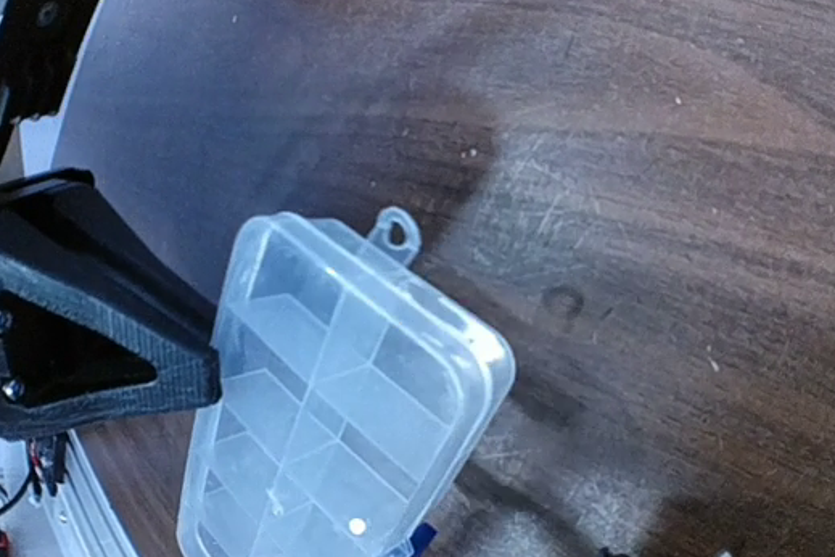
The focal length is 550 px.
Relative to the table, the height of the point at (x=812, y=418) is 0.0 cm.
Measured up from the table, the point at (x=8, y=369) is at 8.7 cm.
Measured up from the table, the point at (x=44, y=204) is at 7.9 cm.
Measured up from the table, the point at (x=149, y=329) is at 5.8 cm.
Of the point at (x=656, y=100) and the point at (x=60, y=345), the point at (x=656, y=100) is lower.
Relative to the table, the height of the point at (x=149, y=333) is 5.8 cm.
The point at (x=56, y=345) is 7.1 cm above the table.
